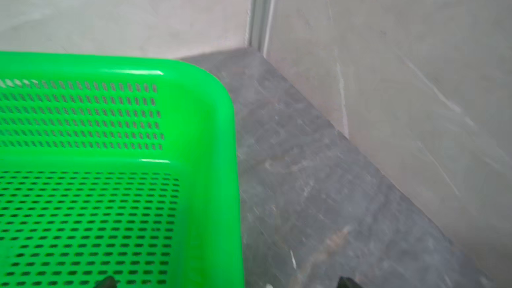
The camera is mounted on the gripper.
Sideways and up-down adjustment to point the claw at the green basket at (x=210, y=168)? A rough figure will do. Answer in a sentence. Answer: In its own frame, the gripper should go toward the green basket at (x=210, y=168) by 1 centimetre left and 3 centimetres up.
The green basket at (x=210, y=168): how far in front of the fingers, along the direction the hand points? A rough figure will do. Answer in a sentence. Answer: Along the gripper's pointing direction, the green basket at (x=210, y=168) lies ahead of the fingertips by 5 centimetres.
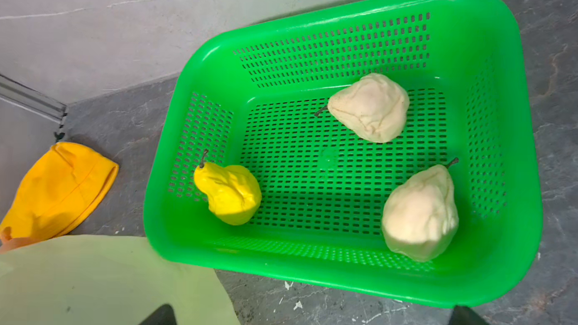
The yellow pear: how far in front of the fingers, along the direction the hand points? A rough figure will do. Answer in a sentence. Answer: Along the gripper's pointing direction, the yellow pear lies ahead of the fingertips by 21 centimetres.
